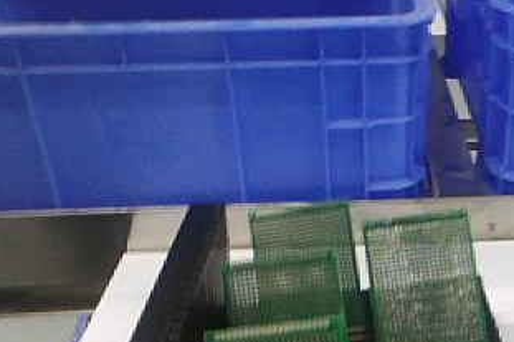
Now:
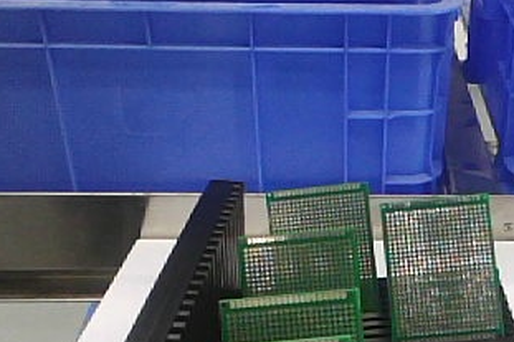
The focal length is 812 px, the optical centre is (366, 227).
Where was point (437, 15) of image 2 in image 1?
[410, 26]
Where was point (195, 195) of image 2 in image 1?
[179, 213]
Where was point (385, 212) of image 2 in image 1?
[367, 229]
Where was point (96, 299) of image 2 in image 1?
[87, 312]
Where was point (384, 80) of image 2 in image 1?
[361, 90]
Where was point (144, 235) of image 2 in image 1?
[131, 248]
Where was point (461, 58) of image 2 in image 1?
[440, 54]
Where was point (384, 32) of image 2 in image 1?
[358, 44]
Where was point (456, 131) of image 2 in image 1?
[438, 131]
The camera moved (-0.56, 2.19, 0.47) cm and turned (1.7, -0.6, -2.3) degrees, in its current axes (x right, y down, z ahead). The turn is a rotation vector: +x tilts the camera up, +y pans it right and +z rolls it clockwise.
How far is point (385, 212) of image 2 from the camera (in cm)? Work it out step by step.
Same point in image 1: (367, 229)
Lens distortion: small
With the camera's turn undone = (367, 229) rotated by (-1.7, 0.6, 2.3) degrees = (375, 253)
Parallax in y = 253 - 212 = 41 px
Pixels from centre = 253 - 227 = 26 px
Depth = (focal length · move down - pixels from centre · move ahead) / parallax = (812 · 2.19 - 26 · 0.47) / 41 = (1778.28 - 12.22) / 41 = 1766.06 / 41 = 43.1 cm
